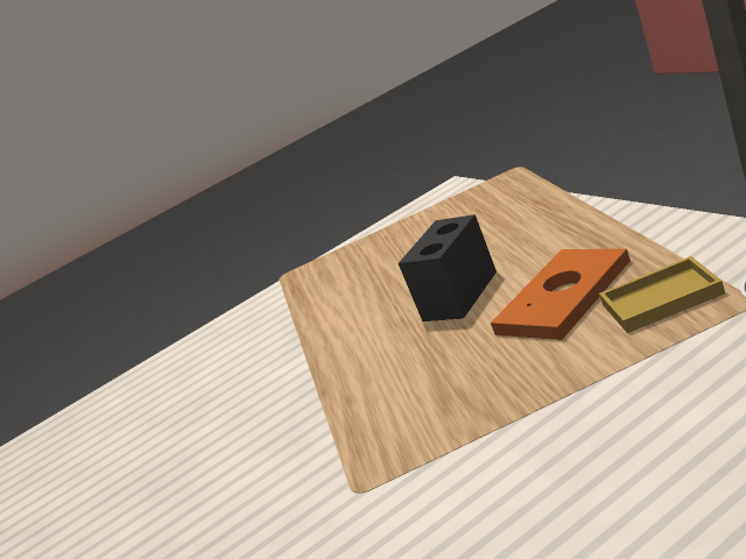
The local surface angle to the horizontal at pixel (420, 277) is 90 deg.
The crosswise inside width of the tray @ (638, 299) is 1.8 inches.
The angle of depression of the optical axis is 22 deg.
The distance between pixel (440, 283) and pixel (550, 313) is 4.2 inches.
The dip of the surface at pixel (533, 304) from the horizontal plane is 1 deg.
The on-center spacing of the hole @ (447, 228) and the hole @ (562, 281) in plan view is 4.2 inches.
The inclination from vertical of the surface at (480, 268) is 0 deg.
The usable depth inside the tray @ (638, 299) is 0.3 inches.
